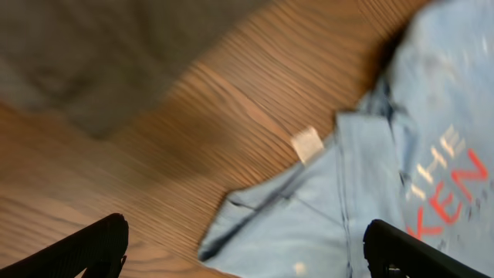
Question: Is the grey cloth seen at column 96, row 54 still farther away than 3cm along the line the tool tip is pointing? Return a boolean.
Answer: True

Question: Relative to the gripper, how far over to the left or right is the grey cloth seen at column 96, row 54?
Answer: Left 7.2cm

